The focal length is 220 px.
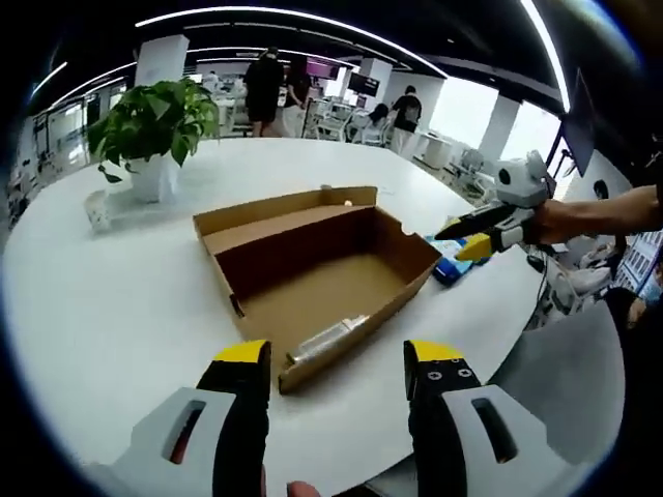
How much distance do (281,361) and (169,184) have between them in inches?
19.26

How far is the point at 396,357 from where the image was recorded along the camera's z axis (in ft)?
0.865

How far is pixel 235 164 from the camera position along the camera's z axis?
630 mm

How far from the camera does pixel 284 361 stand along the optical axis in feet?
0.750

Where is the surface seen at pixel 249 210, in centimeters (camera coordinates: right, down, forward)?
(-16.9, -6.8, 38.1)

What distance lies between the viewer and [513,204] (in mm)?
232

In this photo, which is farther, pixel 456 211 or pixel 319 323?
pixel 456 211

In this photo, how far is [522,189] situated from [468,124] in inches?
221.00

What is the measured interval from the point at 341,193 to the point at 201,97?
1.451 ft

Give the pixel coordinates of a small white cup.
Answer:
(96, 209)

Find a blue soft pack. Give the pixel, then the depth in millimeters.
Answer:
(450, 268), 377 millimeters

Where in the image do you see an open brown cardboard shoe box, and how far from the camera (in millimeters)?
(311, 271), 353 millimeters

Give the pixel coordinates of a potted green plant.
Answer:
(144, 124)

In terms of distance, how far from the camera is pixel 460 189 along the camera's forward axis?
3.720m

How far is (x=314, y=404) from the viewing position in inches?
7.77

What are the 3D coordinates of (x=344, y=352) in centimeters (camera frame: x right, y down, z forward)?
(0.6, 13.3, 25.5)

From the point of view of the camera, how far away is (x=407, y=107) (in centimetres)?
302.6

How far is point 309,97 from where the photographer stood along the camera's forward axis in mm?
2564

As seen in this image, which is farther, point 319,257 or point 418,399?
point 319,257

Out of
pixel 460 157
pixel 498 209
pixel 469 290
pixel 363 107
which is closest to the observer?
pixel 498 209

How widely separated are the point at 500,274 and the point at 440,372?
0.572m

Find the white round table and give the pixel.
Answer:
[113, 300]
